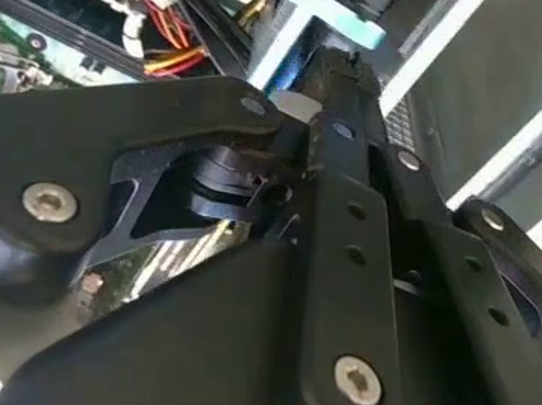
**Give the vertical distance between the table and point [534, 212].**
roughly 0.0 centimeters

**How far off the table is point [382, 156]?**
roughly 5.0 centimeters

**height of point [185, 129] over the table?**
roughly 7.4 centimeters

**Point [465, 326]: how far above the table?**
roughly 10.1 centimeters

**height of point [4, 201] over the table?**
roughly 10.3 centimeters

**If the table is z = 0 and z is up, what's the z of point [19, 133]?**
roughly 9.1 centimeters

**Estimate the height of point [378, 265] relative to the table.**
roughly 9.6 centimeters

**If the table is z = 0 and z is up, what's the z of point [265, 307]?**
roughly 10.3 centimeters

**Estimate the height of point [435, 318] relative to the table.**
roughly 9.5 centimeters

